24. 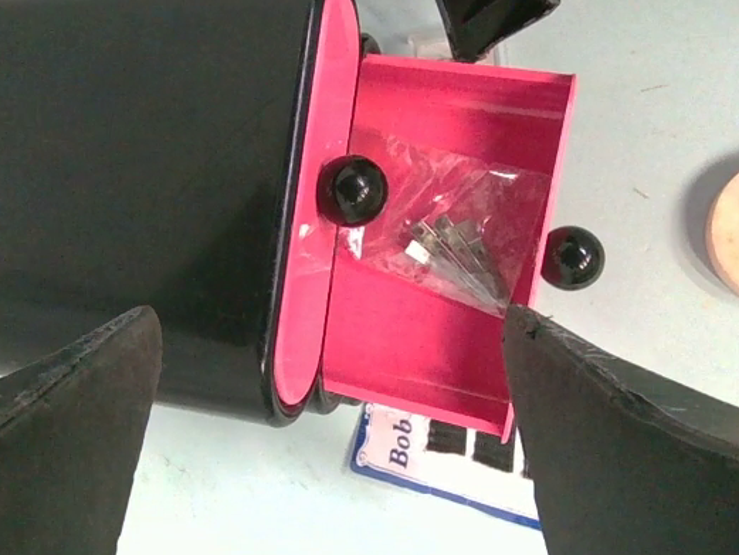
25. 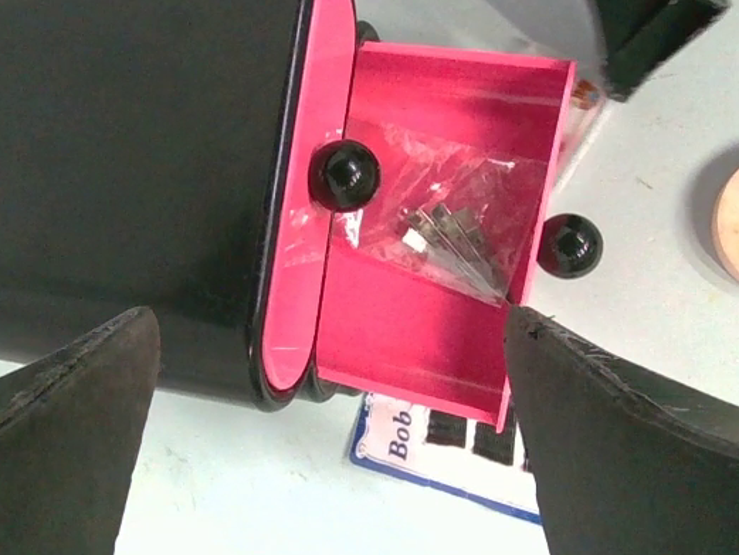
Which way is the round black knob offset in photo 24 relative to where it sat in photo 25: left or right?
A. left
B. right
B
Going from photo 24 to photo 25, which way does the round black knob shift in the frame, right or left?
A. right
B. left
B
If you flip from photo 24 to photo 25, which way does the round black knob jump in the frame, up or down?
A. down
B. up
B
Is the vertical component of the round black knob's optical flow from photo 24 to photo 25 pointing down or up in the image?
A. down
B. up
B
